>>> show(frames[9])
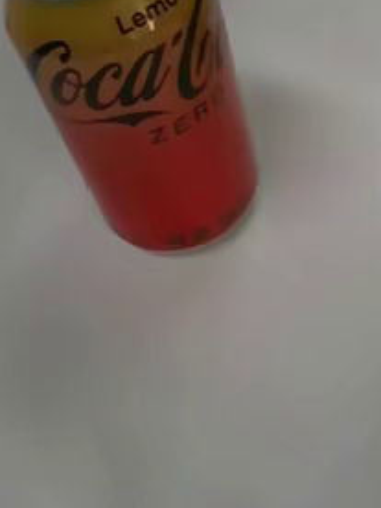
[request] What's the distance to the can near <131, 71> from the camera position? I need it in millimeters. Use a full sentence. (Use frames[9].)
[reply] The depth of the can near <131, 71> is 211 mm.
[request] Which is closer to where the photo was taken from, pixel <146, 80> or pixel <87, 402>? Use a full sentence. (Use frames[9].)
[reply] Pixel <146, 80> and pixel <87, 402> differ in depth, and the closer of them is pixel <146, 80>.
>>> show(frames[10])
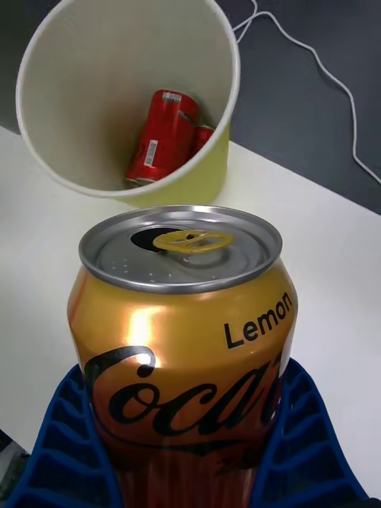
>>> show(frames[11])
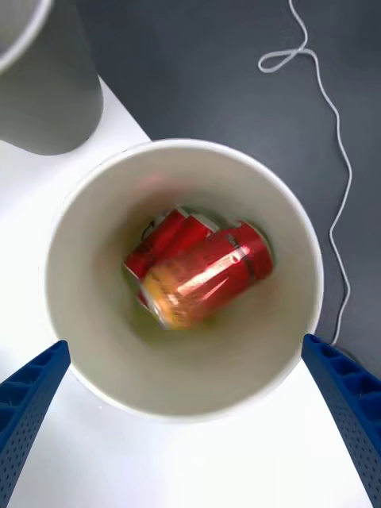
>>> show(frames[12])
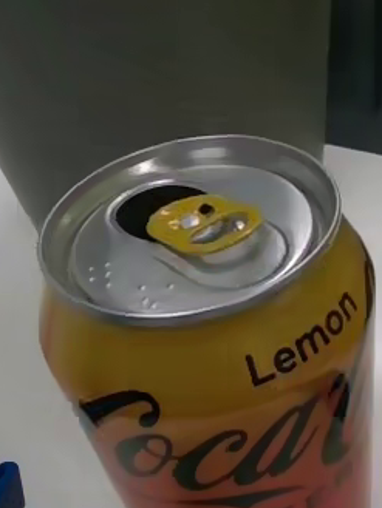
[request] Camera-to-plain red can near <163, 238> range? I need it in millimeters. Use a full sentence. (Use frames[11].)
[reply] The depth of the plain red can near <163, 238> is 389 mm.
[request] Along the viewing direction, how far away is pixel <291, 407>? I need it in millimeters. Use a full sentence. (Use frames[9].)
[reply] The z-distance from the camera to pixel <291, 407> is 250 mm.
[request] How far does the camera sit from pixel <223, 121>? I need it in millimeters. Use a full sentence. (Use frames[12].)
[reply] Along the camera's viewing axis, pixel <223, 121> is 254 mm out.
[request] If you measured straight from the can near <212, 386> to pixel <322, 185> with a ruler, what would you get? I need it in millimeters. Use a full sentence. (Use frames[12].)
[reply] A string stretched from the can near <212, 386> to pixel <322, 185> would measure 47 mm.
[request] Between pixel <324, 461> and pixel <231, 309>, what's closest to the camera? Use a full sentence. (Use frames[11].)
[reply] When pixel <324, 461> and pixel <231, 309> are compared by distance to the camera, the closer is pixel <231, 309>.
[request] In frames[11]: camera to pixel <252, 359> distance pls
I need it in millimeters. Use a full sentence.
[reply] The camera is separated from pixel <252, 359> by 268 mm.
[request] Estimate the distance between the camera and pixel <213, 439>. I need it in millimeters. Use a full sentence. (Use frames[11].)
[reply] The depth of pixel <213, 439> is 464 mm.
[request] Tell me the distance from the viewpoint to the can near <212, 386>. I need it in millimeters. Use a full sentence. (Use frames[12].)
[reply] From the lens, the can near <212, 386> is about 103 mm away.
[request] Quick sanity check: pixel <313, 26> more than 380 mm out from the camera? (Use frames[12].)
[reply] No
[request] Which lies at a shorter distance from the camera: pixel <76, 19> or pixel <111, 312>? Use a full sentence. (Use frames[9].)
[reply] Of pixel <76, 19> and pixel <111, 312>, the lower depth value goes to pixel <76, 19>.
